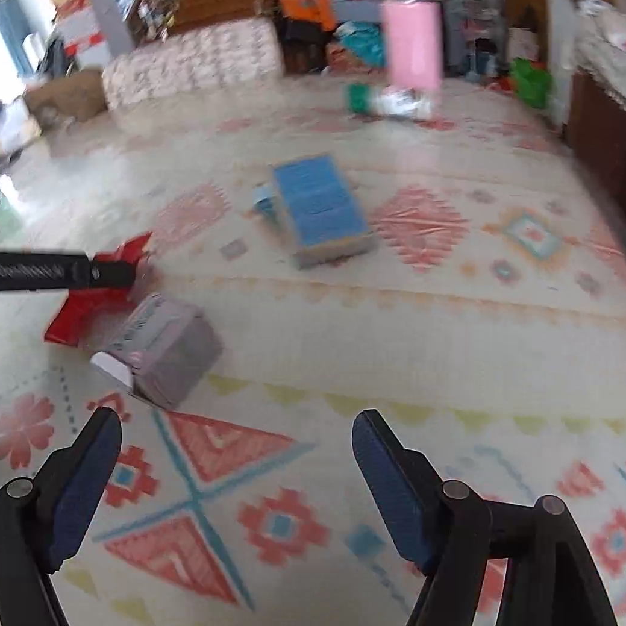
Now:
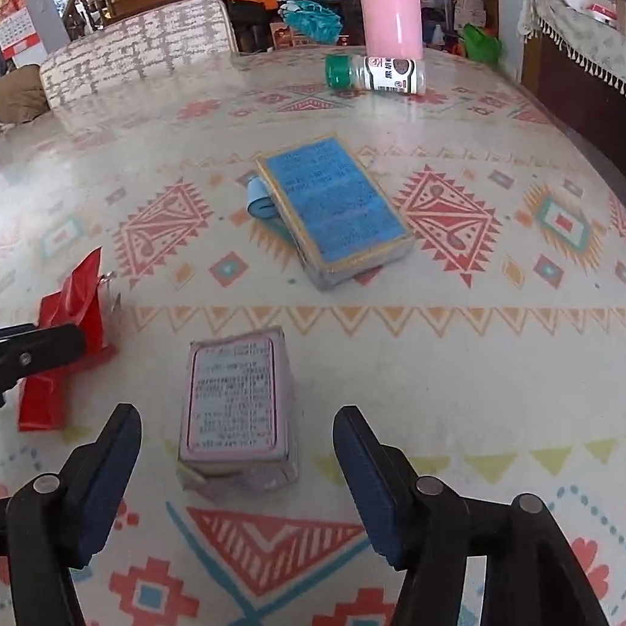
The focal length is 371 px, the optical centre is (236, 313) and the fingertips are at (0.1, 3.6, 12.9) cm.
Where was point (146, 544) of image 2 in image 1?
[130, 436]
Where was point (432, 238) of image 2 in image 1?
[401, 238]
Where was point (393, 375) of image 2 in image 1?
[341, 336]
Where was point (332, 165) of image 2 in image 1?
[320, 176]
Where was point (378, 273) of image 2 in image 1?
[346, 261]
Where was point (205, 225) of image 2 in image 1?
[223, 217]
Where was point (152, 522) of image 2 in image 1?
[138, 420]
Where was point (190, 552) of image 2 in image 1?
[161, 443]
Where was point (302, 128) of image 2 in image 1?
[316, 146]
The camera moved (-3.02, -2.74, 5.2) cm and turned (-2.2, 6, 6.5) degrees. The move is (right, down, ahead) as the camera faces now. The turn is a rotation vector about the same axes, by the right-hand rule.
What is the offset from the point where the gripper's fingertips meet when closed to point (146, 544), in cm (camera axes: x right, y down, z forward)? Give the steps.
Match in image 1: (130, 436)
Lens distortion: too large to triangulate
Estimated depth: about 12.3 cm
Right of the camera: about -3.6 cm
Down from the camera: about 9.2 cm
Offset = (right, down, depth) - fingertips = (-3.6, 9.2, 12.3) - (0.1, 3.6, 12.9) = (-3.7, 5.6, -0.6) cm
If I closed now, would that point be between the fingertips? no
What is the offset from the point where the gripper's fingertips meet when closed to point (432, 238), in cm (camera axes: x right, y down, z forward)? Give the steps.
Match in image 1: (401, 238)
Lens distortion: too large to triangulate
Estimated depth: about 18.3 cm
Right of the camera: about 10.9 cm
Down from the camera: about -4.2 cm
Offset = (right, down, depth) - fingertips = (10.9, -4.2, 18.3) - (0.1, 3.6, 12.9) = (10.8, -7.8, 5.4) cm
If I closed now, would that point be between the fingertips? no
